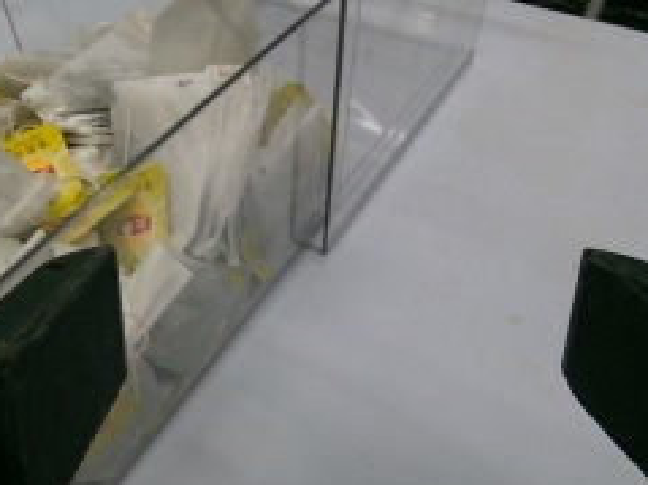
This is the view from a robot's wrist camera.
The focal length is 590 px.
[INFO] box wall position in the image: <267, 193>
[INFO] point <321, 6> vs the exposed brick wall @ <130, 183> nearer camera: No exposed brick wall in this image
[INFO] point <126, 55> range from camera: 21.5 cm
